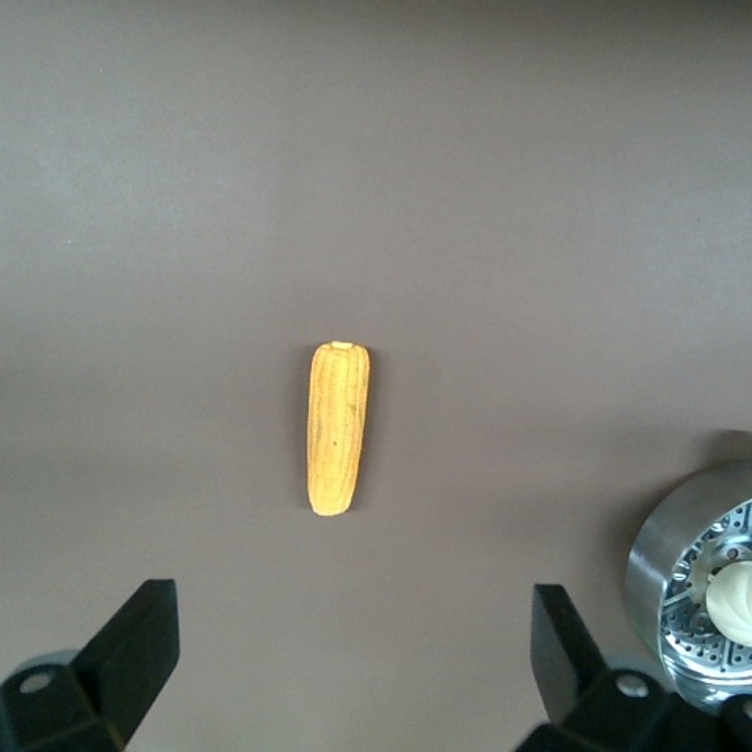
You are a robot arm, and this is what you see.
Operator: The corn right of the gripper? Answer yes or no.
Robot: No
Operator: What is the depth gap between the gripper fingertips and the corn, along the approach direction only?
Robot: 35.8 centimetres more.
